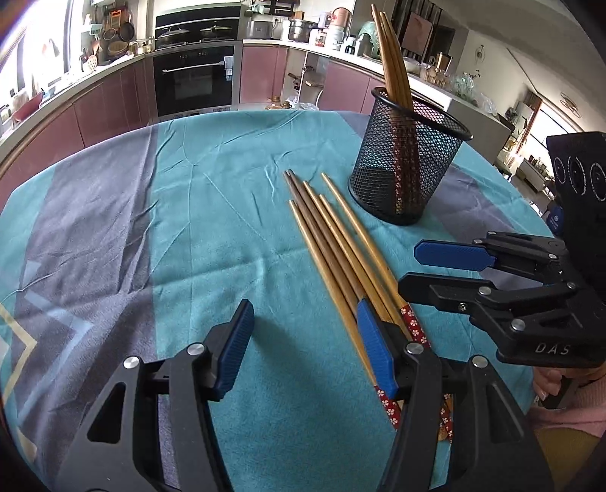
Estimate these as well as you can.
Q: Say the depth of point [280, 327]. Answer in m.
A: Approximately 0.121 m.
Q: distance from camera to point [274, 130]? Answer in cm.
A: I'd estimate 26.0 cm.
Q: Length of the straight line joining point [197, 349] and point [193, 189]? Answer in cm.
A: My estimate is 14.6 cm.
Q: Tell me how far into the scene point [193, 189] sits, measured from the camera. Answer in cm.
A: Around 17.7 cm.
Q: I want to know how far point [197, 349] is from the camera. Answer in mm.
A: Somewhere near 71 mm.
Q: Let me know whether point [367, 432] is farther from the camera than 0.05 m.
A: Yes.
